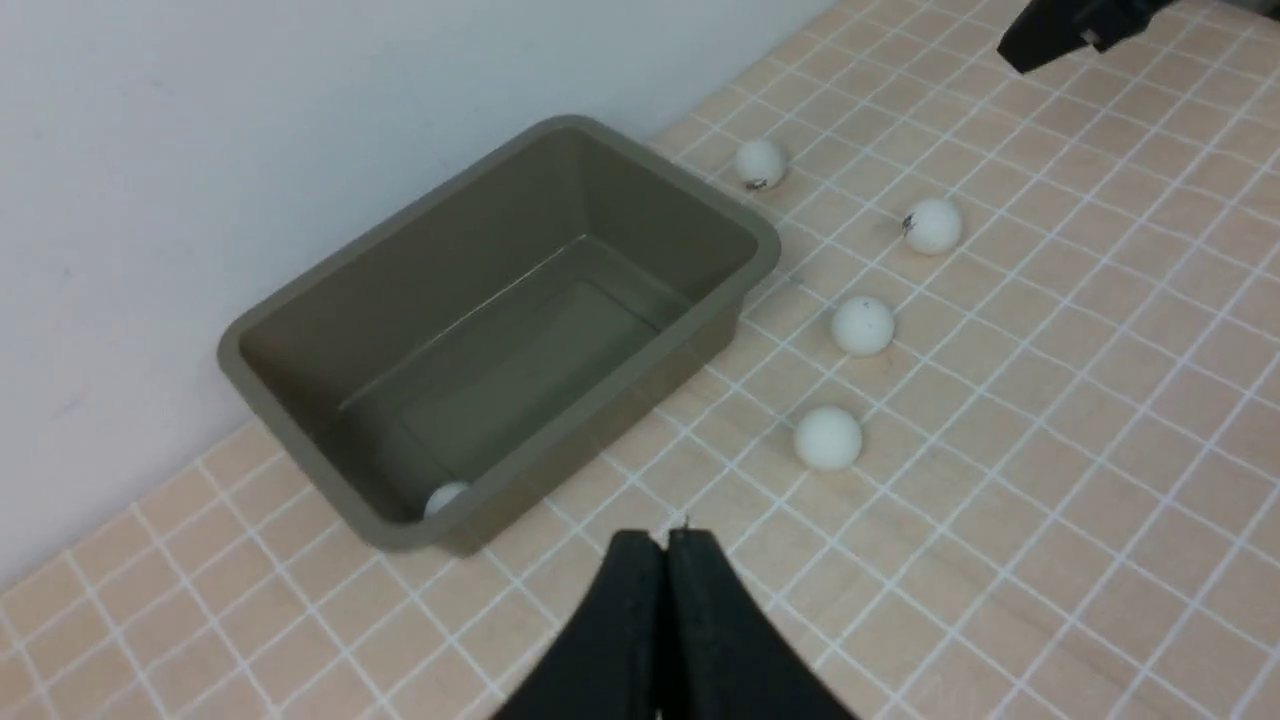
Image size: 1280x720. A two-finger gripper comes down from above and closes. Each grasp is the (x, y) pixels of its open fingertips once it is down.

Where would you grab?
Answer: [[890, 233], [974, 240]]

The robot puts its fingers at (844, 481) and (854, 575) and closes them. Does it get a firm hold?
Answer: No

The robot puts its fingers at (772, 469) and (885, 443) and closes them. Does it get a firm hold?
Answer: Yes

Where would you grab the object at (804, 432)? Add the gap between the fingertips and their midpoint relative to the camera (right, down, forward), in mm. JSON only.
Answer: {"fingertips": [[777, 450], [877, 455]], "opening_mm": 60, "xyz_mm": [112, 50, 557]}

